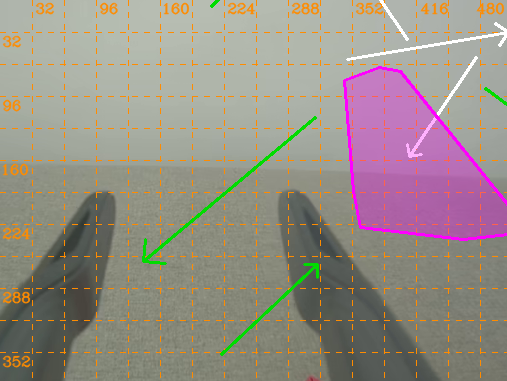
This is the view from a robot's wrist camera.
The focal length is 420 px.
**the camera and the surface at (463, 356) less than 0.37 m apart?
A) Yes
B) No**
A

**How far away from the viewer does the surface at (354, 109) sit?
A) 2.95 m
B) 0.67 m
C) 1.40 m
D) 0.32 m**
B

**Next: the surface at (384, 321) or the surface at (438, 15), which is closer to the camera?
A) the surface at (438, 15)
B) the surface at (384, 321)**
B

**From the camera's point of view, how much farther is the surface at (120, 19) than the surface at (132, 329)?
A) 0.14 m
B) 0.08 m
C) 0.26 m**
C

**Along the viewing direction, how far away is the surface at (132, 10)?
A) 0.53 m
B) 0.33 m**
A

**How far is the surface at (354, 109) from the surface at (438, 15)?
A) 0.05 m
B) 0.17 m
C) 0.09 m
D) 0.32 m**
B

